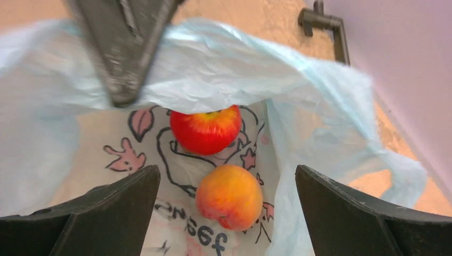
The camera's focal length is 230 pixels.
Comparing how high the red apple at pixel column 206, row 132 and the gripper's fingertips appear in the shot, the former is higher.
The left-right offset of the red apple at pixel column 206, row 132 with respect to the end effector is 0.9 inches to the left.
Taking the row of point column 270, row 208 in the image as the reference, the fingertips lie above it.
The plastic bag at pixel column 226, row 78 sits 2.3 inches from the gripper's fingertips.
